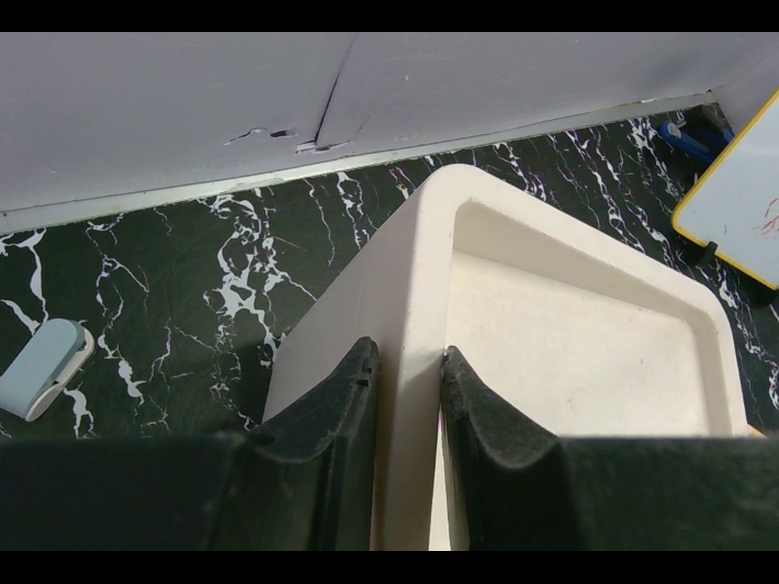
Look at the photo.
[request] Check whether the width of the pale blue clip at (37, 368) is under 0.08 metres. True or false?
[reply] True.
